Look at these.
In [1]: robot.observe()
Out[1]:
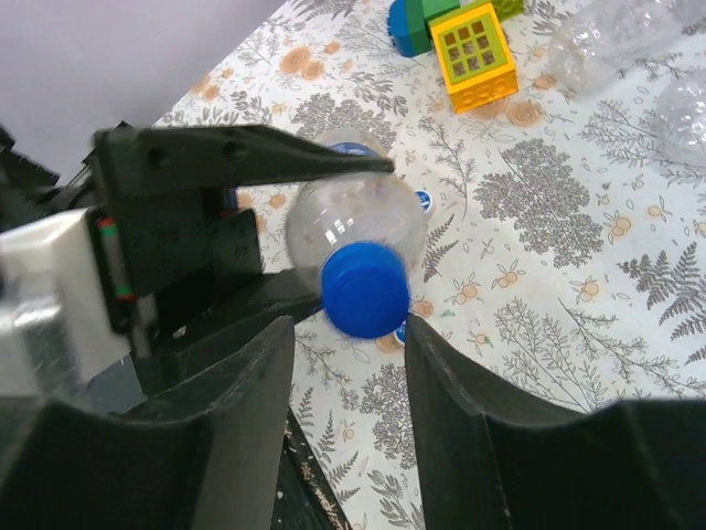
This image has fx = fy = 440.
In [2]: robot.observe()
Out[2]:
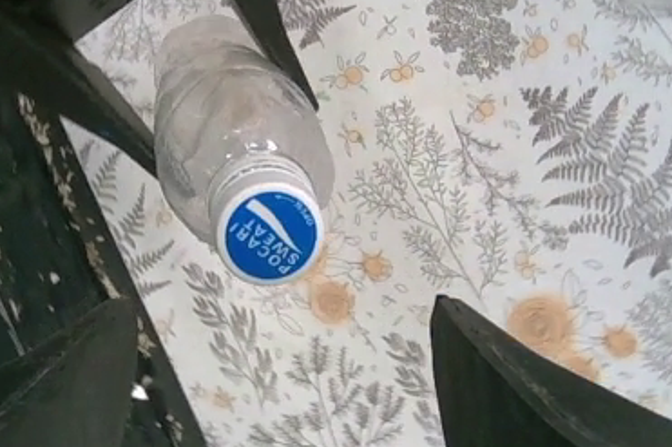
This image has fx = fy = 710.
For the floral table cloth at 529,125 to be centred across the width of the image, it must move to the left.
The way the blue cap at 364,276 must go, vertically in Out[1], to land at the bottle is up.
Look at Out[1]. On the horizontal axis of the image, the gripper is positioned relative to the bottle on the left.
